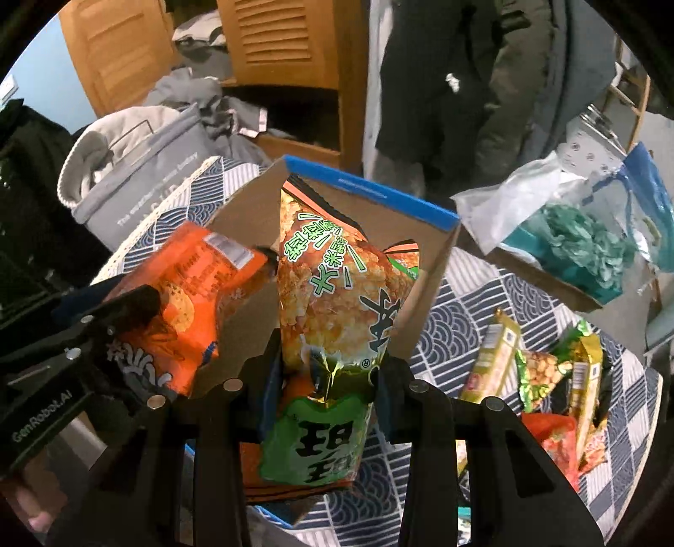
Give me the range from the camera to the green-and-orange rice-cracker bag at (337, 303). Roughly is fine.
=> 4 in
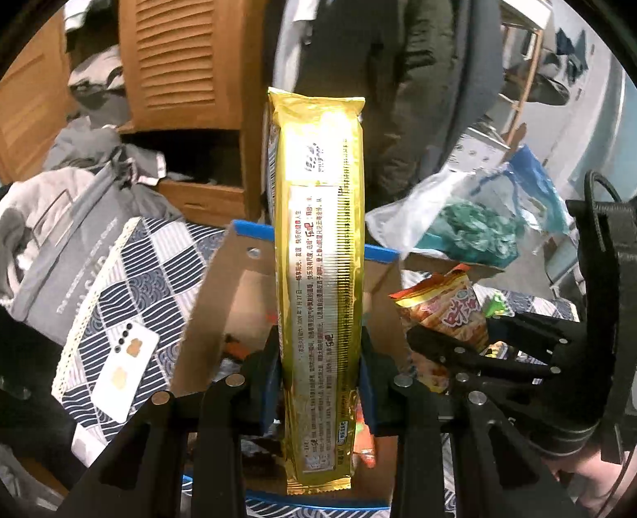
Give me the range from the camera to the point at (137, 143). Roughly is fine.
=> 26 in
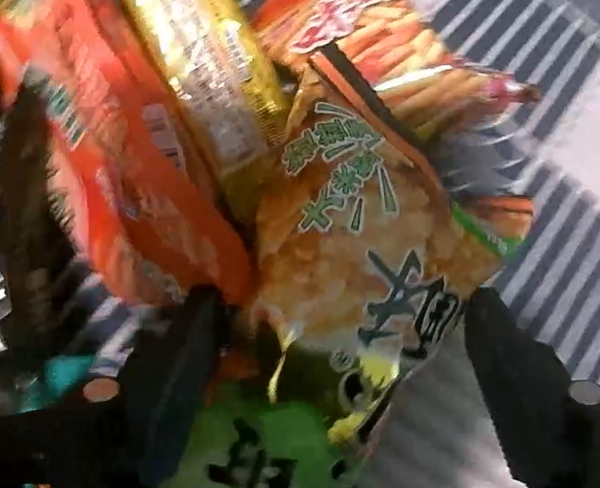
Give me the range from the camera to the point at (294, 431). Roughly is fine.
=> 4 in
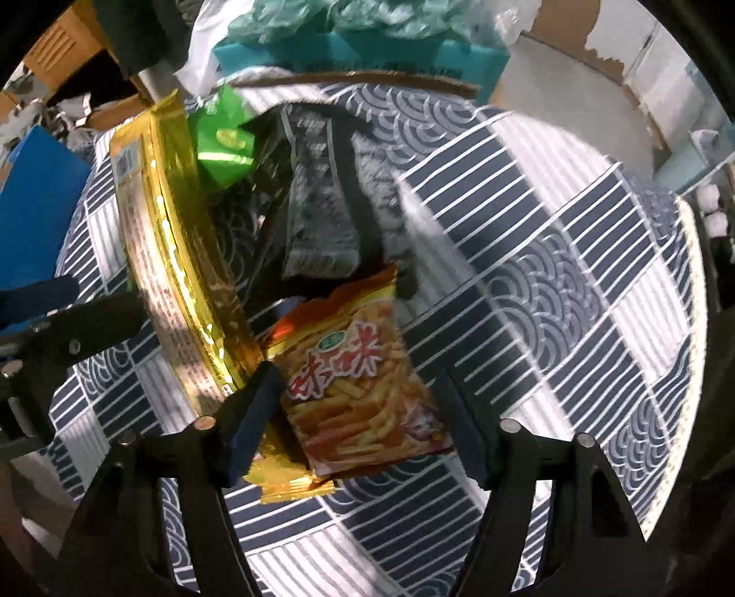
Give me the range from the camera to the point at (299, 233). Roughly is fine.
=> 4 in
